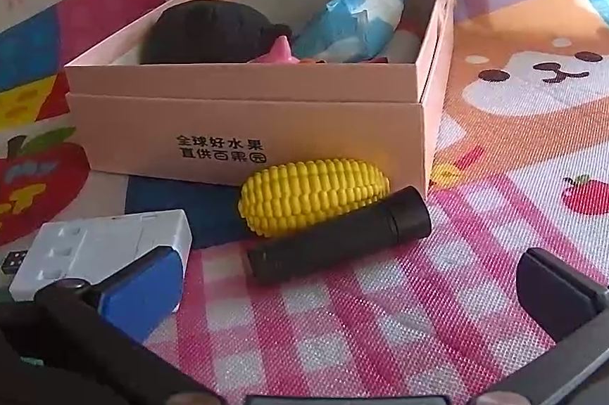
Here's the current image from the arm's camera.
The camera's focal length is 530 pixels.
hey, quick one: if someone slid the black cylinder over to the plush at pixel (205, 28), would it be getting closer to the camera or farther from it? Farther.
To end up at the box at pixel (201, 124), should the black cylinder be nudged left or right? Left.
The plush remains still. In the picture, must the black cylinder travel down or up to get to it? Up.
